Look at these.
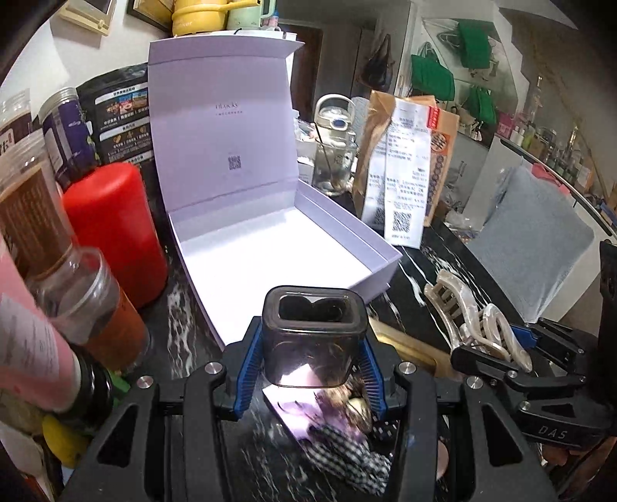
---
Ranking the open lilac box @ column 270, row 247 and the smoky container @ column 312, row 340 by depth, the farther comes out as the open lilac box.
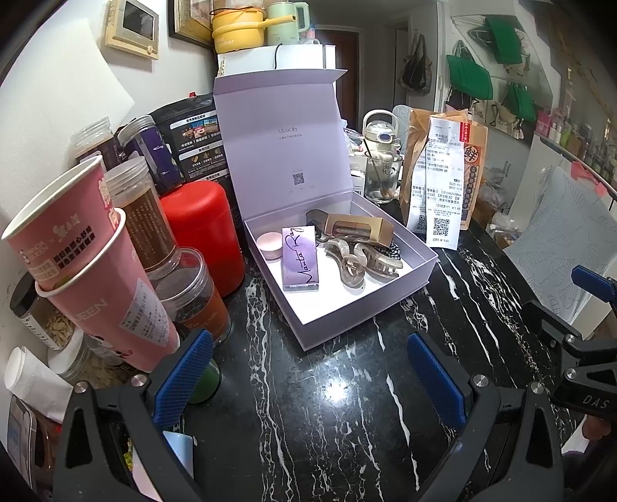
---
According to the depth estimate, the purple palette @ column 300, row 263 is 34 cm from the camera.
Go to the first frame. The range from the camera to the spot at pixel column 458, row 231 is 143 cm.
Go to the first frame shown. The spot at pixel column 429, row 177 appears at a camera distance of 36 cm.
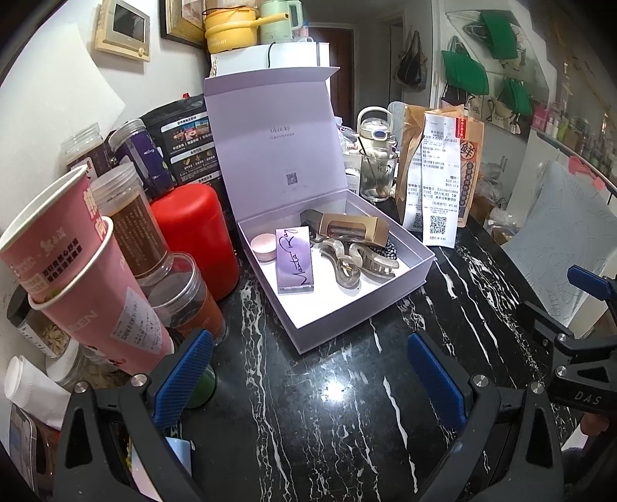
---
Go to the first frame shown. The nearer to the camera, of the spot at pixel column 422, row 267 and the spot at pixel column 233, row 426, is the spot at pixel column 233, row 426.
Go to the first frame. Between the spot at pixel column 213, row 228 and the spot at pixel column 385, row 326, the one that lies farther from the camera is the spot at pixel column 213, row 228.
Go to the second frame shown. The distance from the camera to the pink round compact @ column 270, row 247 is 38 cm.
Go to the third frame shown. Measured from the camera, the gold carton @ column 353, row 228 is 34 cm away.
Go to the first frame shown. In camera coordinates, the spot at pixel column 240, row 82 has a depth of 26 cm.
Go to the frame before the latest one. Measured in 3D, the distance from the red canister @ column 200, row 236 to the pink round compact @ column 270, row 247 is 14 cm.
